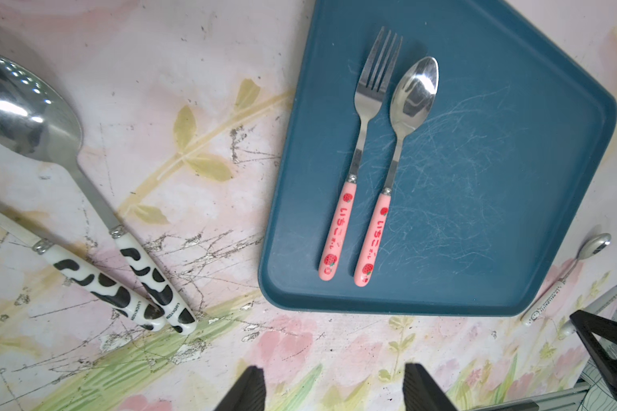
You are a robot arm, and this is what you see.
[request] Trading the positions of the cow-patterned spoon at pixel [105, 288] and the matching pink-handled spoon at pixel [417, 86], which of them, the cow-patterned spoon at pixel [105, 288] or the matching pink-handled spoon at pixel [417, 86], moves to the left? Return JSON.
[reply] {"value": "the matching pink-handled spoon"}
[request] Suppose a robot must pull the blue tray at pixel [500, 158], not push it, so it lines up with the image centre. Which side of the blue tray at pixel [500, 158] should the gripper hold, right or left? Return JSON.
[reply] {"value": "left"}
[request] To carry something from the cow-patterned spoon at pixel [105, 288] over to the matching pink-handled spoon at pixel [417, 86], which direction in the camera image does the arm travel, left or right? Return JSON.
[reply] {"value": "right"}
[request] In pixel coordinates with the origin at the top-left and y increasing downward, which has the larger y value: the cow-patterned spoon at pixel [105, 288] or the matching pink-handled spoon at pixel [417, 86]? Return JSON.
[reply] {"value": "the cow-patterned spoon"}
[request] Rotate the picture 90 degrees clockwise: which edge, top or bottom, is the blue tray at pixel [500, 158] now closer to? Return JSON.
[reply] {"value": "bottom"}
